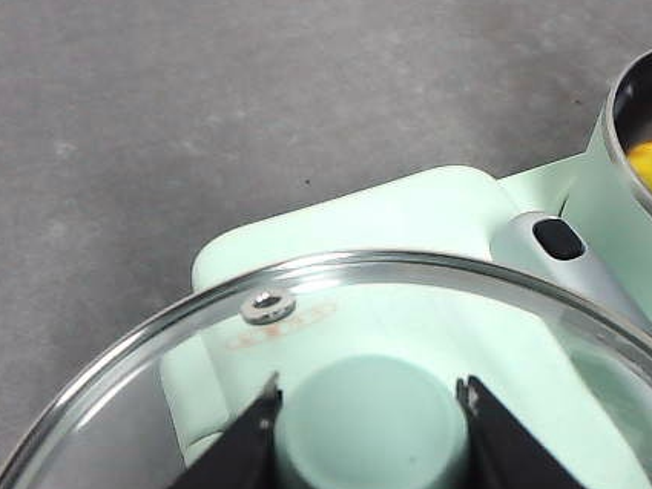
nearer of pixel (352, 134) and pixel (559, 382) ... pixel (559, 382)
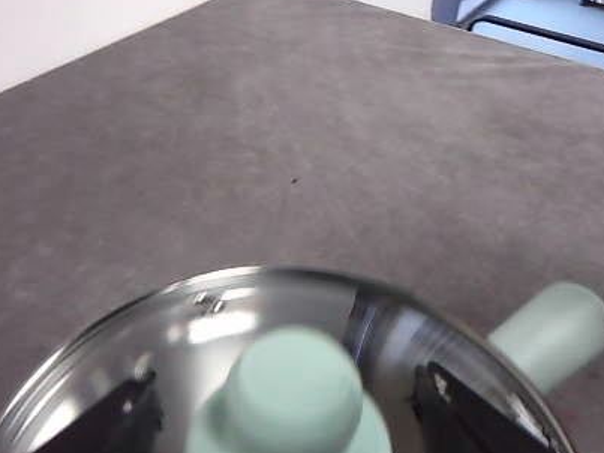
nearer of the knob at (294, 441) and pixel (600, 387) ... the knob at (294, 441)
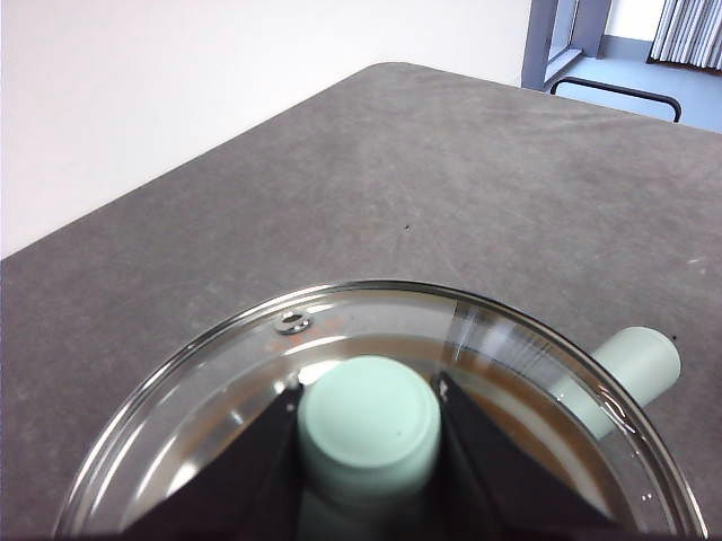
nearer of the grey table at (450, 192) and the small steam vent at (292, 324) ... the small steam vent
